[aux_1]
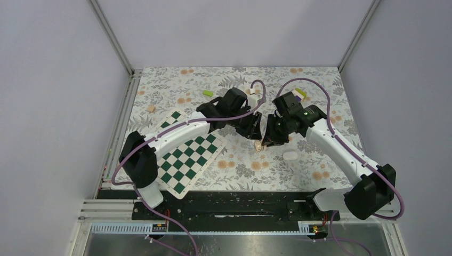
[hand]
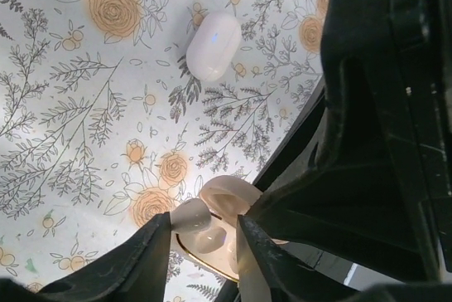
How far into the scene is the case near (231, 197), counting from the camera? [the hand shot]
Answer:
Roughly 15.7 centimetres
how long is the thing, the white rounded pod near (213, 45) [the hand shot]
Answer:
Roughly 6.4 centimetres
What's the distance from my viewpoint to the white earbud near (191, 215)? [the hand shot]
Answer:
Roughly 14.8 centimetres
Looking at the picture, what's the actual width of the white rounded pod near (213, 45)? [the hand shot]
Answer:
Roughly 4.0 centimetres
